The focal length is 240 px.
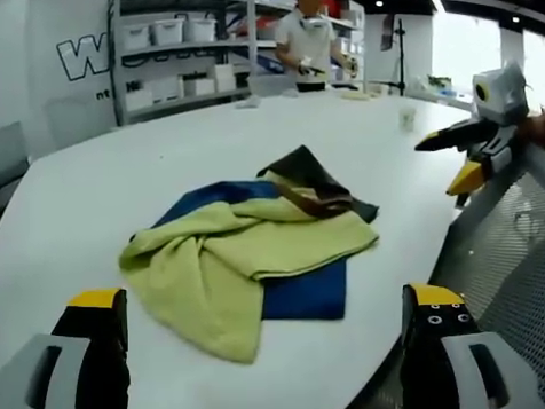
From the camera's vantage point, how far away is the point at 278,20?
114.13 inches

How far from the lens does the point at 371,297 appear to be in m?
0.21

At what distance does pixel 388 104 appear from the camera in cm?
121.2

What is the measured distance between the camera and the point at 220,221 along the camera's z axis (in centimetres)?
29.5

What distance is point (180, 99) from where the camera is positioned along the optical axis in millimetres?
2090

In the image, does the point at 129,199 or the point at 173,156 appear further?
the point at 173,156

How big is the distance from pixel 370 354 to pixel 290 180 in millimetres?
280

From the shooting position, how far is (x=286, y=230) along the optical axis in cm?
30.1

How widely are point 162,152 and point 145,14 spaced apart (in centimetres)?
256.4

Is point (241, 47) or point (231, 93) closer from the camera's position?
point (231, 93)

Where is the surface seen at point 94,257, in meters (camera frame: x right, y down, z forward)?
(-0.233, 0.077, 0.253)

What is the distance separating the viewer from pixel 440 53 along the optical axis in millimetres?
3395

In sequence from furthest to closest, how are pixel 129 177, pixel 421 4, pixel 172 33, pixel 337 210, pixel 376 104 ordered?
pixel 421 4 → pixel 172 33 → pixel 376 104 → pixel 129 177 → pixel 337 210

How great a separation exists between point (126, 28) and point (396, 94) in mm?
2541

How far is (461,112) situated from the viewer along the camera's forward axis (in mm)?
1195

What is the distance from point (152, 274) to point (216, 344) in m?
0.10

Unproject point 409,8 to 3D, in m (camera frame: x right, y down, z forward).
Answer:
(3.088, -4.188, 3.374)

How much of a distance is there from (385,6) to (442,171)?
5952 millimetres

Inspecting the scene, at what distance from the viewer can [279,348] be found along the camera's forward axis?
0.17 metres

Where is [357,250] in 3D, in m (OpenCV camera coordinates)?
(0.098, 0.054, 0.266)

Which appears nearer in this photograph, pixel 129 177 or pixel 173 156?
pixel 129 177

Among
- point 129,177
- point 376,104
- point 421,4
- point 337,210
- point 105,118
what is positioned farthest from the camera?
point 421,4

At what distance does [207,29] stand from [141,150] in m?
2.05
